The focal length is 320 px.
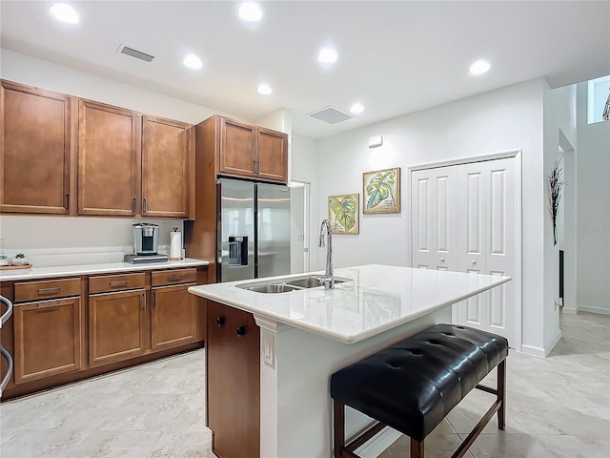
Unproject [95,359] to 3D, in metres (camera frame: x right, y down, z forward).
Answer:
(-1.73, 1.07, 2.64)

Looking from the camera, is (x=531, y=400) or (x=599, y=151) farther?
(x=599, y=151)

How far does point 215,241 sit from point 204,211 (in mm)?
385

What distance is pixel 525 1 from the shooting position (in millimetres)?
2111

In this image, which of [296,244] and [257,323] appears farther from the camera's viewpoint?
[296,244]

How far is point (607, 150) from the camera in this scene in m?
4.68

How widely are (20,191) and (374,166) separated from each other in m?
3.87

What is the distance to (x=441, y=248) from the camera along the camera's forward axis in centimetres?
386

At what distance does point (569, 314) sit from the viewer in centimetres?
476

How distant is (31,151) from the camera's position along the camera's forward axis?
102 inches

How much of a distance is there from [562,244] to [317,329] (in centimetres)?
544

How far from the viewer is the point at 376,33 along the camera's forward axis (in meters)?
2.46

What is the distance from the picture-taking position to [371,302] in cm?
144

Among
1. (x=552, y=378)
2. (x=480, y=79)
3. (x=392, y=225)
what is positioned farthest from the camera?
(x=392, y=225)

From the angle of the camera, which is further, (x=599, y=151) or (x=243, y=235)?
(x=599, y=151)

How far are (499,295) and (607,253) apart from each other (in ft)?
9.06

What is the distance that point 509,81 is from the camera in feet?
10.6

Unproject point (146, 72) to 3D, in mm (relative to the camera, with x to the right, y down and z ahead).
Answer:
(-1539, -1511, 3105)

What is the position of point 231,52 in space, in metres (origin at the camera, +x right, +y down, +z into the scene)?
(-0.63, -1.51, 2.74)

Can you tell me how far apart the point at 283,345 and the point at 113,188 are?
8.32 feet

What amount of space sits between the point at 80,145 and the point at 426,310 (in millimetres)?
3089

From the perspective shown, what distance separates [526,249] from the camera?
324 cm

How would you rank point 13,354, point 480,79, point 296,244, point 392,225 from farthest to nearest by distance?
point 296,244, point 392,225, point 480,79, point 13,354
